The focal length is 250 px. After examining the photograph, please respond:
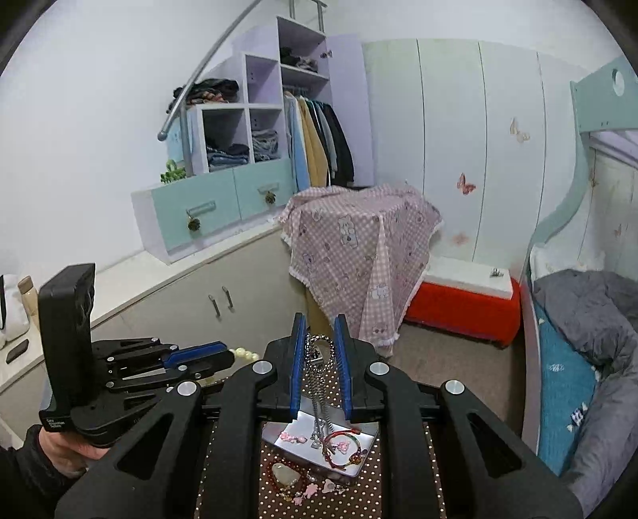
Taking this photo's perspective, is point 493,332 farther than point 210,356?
Yes

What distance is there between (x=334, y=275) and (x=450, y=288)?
26.58 inches

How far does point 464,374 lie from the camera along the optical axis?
3.461 ft

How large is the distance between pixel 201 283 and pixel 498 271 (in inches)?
61.55

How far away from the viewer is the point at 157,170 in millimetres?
969

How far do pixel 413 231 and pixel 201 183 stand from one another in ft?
3.274

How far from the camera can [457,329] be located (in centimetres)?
125.7

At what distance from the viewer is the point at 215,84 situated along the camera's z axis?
0.781 metres

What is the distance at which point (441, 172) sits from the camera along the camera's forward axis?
129.4 centimetres

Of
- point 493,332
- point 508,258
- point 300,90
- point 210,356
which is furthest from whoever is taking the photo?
point 300,90

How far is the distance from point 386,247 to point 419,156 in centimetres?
80.2

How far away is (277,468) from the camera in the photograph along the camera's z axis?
25.5 centimetres

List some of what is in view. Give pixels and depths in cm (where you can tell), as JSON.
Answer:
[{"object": "steel chain", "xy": [319, 383]}, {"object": "open metal tin", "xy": [307, 450], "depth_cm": 28.9}, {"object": "red cord bracelet", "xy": [345, 445]}, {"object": "pale stone", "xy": [285, 475]}]

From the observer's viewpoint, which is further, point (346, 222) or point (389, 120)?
point (389, 120)

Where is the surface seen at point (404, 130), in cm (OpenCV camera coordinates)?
(53.5, -79.9, 130.4)

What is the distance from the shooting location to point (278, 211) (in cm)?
119.6

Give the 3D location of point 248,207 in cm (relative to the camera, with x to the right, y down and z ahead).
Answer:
(-30.9, -23.6, 105.4)

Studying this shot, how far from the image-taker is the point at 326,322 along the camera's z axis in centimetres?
129.1
